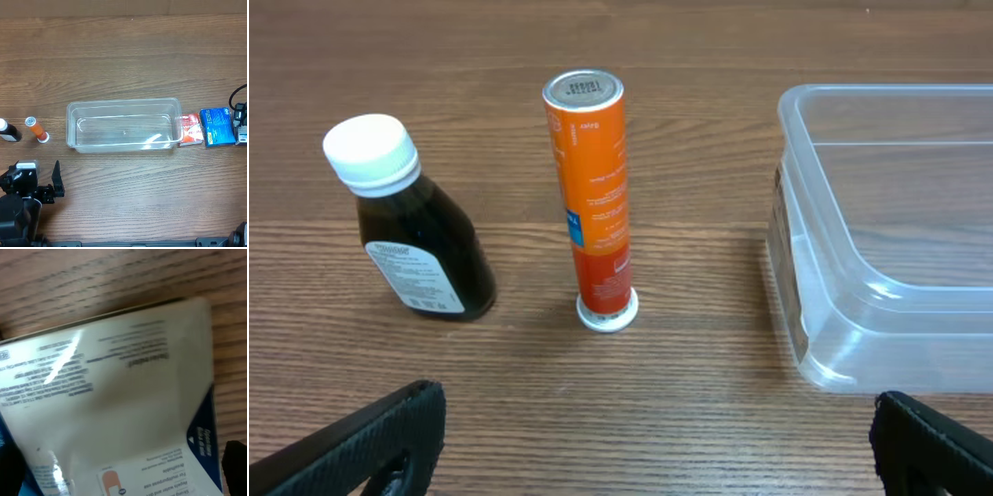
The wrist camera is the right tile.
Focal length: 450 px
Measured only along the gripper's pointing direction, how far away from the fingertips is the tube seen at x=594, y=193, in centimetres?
It's 9.1 centimetres.

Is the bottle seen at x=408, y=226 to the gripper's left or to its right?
Left, that's it.

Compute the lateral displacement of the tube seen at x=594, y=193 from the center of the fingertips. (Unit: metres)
Roughly 0.023 metres left for the tube seen at x=594, y=193.

